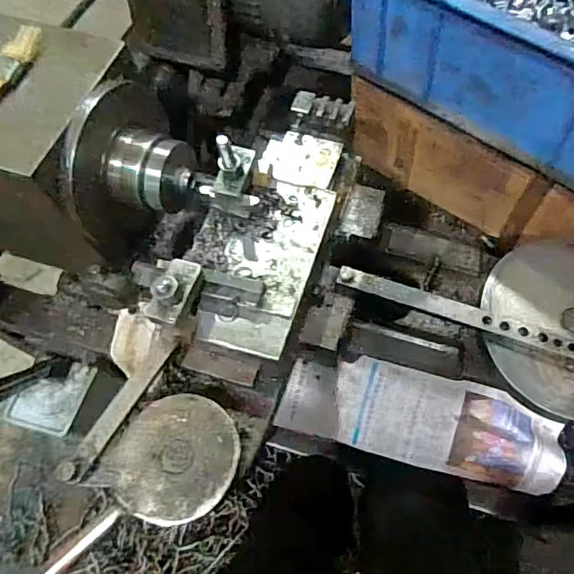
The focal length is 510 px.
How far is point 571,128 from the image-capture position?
0.455m

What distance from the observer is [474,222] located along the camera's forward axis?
26.29 inches

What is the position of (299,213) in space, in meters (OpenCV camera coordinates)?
(0.015, -0.070, 0.494)

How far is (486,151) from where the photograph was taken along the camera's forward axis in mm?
559

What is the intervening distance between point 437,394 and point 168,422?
28.4 centimetres

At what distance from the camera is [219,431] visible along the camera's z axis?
1.437ft

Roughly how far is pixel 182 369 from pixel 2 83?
0.280 meters

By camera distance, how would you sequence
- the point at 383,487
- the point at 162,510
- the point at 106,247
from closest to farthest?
1. the point at 162,510
2. the point at 106,247
3. the point at 383,487

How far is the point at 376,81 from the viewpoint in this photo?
58.8cm

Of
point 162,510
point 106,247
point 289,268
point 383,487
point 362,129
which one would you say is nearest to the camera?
point 162,510

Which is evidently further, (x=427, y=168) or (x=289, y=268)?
(x=427, y=168)

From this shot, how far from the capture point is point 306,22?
0.645 m

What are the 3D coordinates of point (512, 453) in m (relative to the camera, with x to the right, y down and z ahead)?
(0.244, 0.180, 0.529)

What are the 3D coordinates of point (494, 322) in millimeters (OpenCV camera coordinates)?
(202, 34, 472)

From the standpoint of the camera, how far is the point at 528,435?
52.6 cm

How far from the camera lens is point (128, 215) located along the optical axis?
549 millimetres

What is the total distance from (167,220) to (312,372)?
0.790 ft

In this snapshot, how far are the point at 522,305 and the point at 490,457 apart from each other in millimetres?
175

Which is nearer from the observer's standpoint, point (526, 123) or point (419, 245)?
point (526, 123)

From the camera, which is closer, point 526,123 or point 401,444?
point 526,123

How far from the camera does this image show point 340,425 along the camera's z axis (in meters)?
0.588

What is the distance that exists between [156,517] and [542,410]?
345 mm

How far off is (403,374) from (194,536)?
78.7 centimetres
